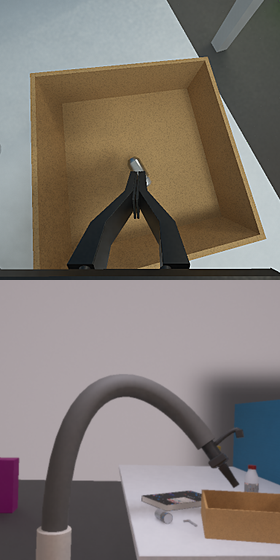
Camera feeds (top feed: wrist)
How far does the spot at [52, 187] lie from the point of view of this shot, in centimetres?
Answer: About 20.3 cm.
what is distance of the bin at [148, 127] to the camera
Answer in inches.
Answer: That's 11.0 in.
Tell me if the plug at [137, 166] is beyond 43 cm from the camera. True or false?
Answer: False.
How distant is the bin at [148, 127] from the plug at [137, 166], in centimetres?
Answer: My estimate is 8.2 cm.
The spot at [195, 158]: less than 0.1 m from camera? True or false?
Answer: False.
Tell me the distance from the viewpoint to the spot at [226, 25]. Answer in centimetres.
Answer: Depth: 100.0 cm.
